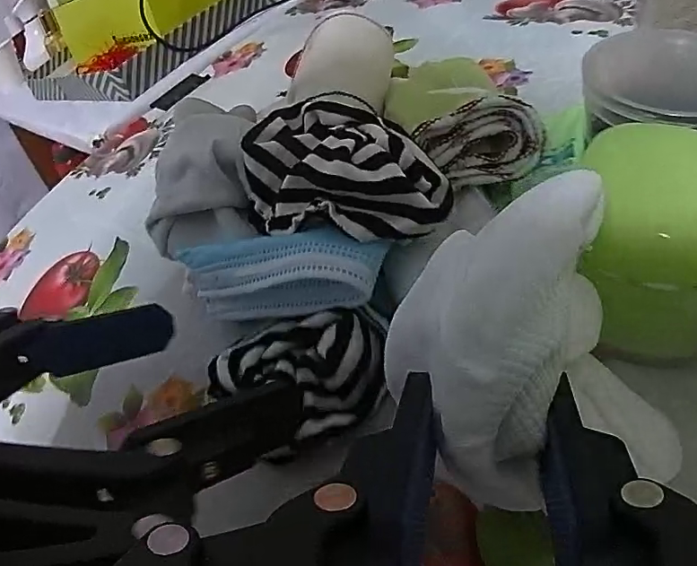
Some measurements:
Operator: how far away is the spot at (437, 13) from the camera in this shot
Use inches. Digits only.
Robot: 15.7
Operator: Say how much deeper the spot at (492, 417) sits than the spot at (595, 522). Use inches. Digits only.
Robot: 1.0
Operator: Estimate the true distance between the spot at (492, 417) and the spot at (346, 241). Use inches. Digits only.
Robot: 3.6
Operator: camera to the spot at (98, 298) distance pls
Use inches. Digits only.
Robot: 10.9
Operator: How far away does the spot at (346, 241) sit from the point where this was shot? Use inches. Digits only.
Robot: 7.0
